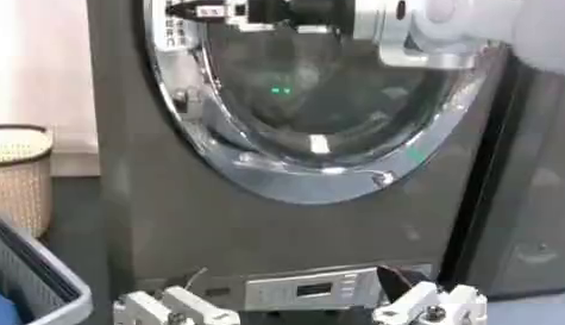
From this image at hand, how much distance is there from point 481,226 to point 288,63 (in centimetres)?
60.5

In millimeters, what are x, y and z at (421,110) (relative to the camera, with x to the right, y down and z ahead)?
(241, -90, 688)

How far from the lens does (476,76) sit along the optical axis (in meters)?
0.673

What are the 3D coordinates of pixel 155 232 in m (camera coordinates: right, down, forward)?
(-0.197, 0.109, 0.602)

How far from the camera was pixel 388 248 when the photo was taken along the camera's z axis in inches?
30.96

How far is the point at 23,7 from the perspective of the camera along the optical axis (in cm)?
113.0

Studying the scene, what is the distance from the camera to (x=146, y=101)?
1.733 feet

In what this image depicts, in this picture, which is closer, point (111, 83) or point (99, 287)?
point (111, 83)

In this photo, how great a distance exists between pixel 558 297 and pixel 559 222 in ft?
0.757

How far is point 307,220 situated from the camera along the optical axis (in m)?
0.682

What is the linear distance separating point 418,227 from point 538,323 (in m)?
0.397

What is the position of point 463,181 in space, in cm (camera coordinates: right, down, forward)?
(37.1, 4.0, 80.5)

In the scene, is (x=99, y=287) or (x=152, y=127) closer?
(x=152, y=127)

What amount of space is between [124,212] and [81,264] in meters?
0.374

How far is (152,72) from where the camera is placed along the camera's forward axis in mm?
511

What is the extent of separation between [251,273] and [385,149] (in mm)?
315

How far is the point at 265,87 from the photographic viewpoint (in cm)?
59.8

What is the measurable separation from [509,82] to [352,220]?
1.357 feet

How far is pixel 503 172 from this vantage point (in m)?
0.826

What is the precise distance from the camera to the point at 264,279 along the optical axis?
26.88 inches
